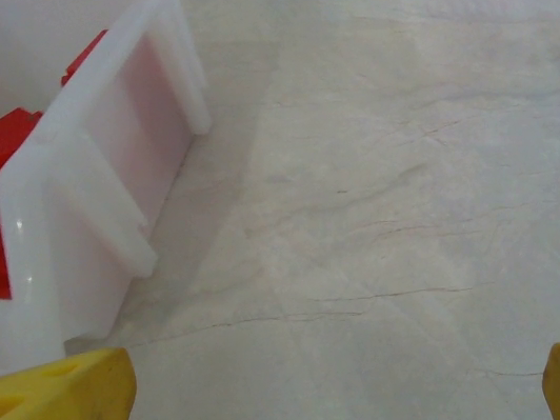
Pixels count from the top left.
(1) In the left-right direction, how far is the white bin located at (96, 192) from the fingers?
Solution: 8.2 centimetres left.
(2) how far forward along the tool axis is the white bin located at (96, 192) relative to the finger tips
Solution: Approx. 6.0 centimetres.
